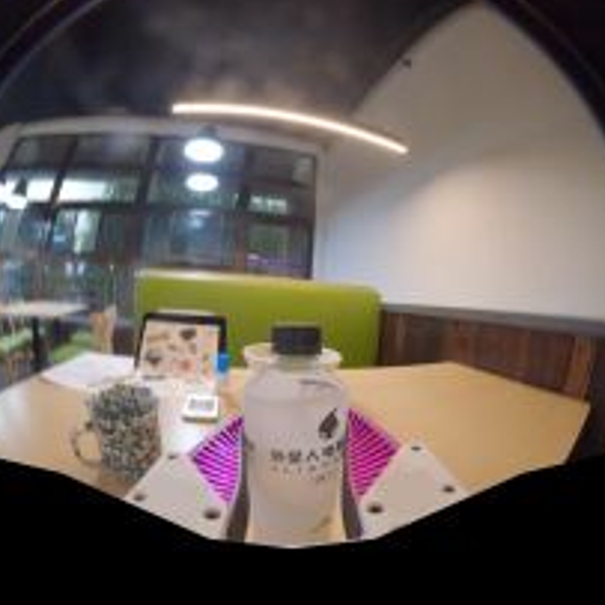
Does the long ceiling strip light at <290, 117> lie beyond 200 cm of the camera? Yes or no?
No
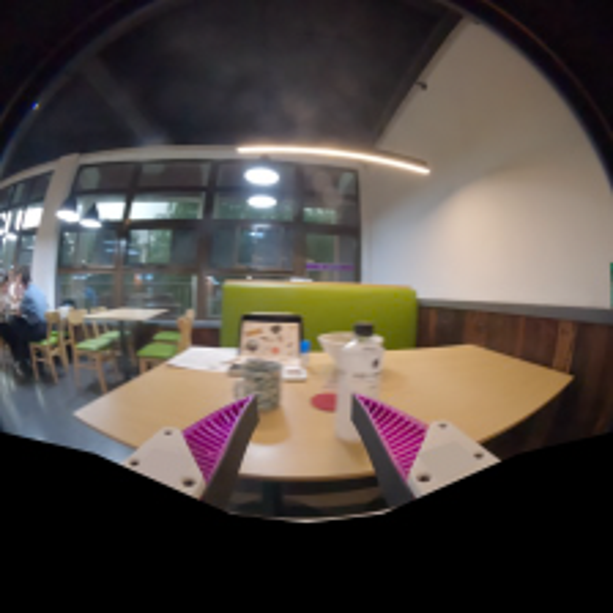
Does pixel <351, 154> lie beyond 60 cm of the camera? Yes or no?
Yes
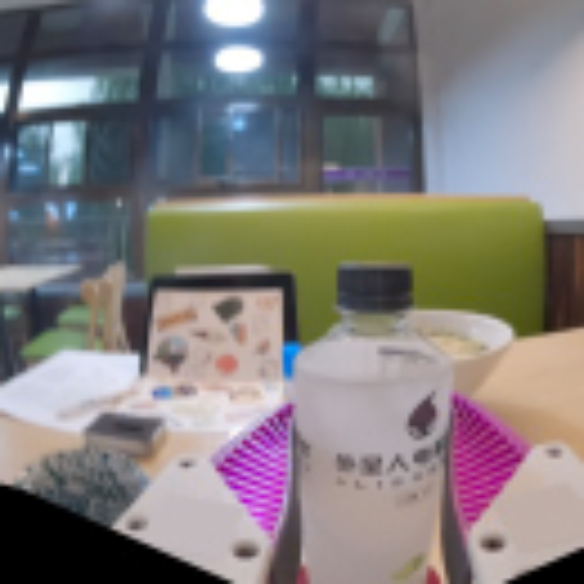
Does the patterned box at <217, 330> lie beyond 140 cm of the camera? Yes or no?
No
